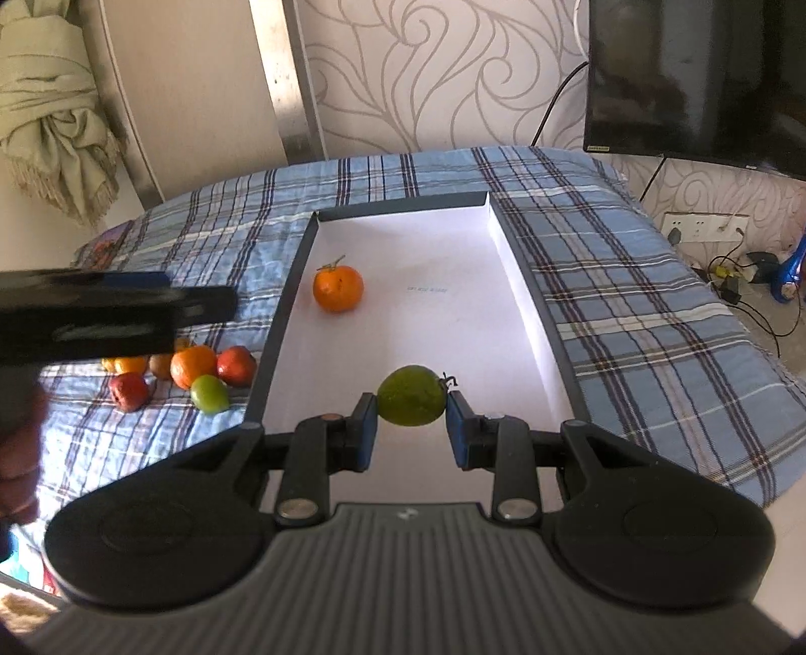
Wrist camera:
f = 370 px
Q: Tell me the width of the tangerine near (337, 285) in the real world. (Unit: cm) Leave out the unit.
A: 3.9
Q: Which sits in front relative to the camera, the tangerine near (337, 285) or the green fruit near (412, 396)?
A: green fruit
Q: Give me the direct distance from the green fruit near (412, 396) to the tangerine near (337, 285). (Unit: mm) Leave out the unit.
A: 151
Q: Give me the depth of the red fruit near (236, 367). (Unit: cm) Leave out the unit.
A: 23.7
